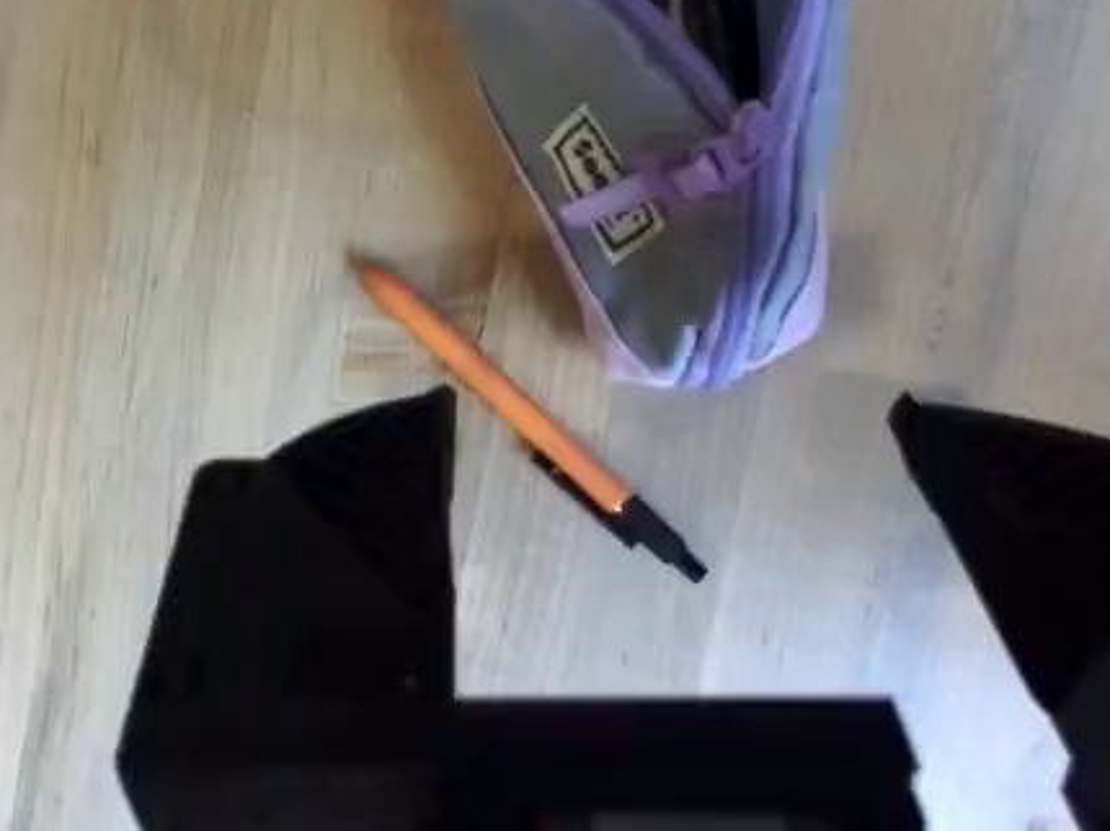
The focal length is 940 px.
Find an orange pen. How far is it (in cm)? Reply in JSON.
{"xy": [561, 455], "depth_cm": 30.3}
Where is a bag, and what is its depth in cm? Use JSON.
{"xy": [669, 148], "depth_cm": 23.4}
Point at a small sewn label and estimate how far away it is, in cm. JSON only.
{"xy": [579, 148], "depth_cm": 25.9}
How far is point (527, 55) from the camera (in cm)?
26.5
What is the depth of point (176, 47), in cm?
32.5
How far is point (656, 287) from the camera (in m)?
0.252
